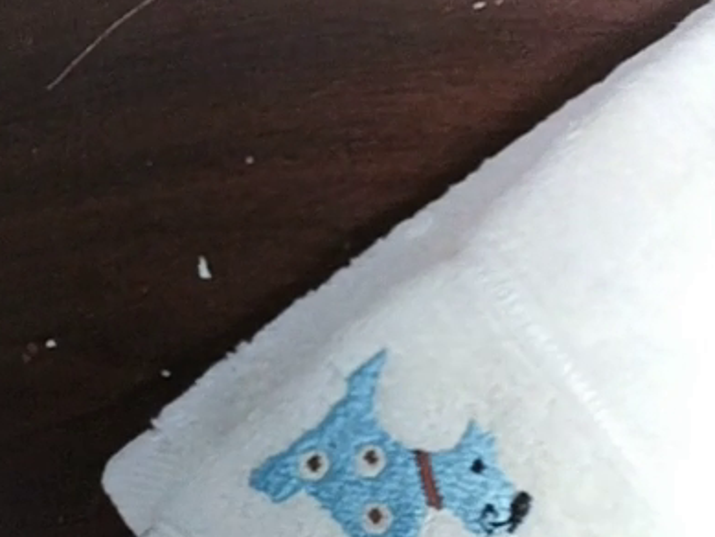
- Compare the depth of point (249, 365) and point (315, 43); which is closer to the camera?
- Point (249, 365)
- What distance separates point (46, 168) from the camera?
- 11.7 centimetres
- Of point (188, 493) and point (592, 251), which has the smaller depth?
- Point (188, 493)
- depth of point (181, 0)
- 12.8 centimetres
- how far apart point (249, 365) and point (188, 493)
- 2.6 centimetres
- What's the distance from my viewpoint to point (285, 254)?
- 12.1 centimetres
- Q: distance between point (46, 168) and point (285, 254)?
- 5.4 centimetres
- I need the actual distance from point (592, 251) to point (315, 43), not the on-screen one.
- 7.3 centimetres
